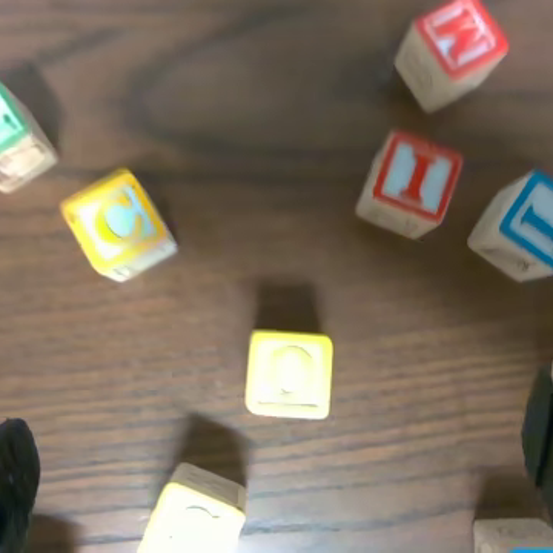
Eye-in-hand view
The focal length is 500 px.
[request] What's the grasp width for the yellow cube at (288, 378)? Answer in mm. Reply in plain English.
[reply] Side to side, the width of the yellow cube at (288, 378) is about 30 millimetres.
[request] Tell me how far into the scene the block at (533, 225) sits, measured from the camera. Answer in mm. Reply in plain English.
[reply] From the lens, the block at (533, 225) is about 191 millimetres away.
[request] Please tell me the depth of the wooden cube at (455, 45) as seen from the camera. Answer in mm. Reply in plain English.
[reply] The wooden cube at (455, 45) appears at a camera distance of 200 millimetres.
